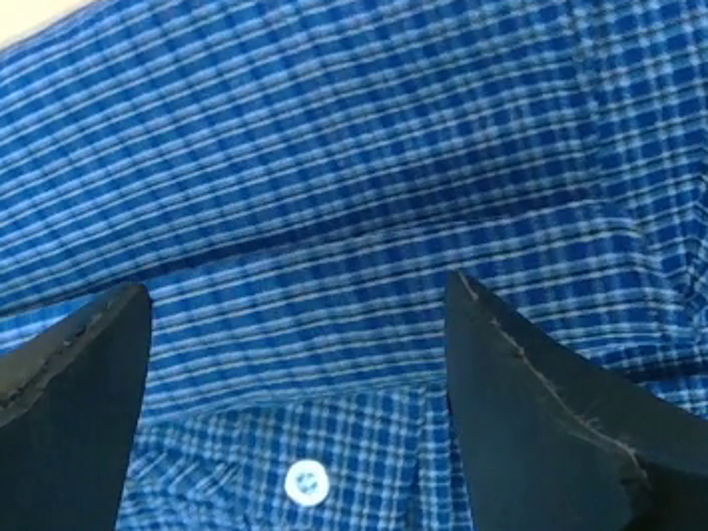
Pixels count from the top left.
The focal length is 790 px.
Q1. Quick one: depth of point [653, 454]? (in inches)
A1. 2.7 inches

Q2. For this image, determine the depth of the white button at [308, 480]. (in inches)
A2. 8.8 inches

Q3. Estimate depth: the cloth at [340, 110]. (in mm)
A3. 189 millimeters

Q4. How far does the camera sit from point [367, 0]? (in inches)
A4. 7.0 inches

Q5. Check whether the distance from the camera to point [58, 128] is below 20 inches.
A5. yes

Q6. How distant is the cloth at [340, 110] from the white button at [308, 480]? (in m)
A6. 0.103 meters

